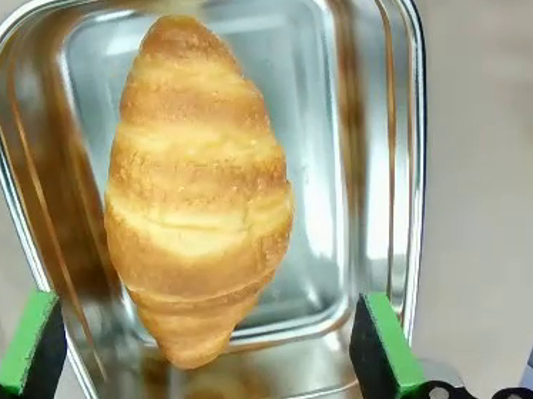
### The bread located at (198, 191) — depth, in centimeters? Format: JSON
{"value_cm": 16.0}

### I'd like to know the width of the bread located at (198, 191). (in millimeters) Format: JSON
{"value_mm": 64}

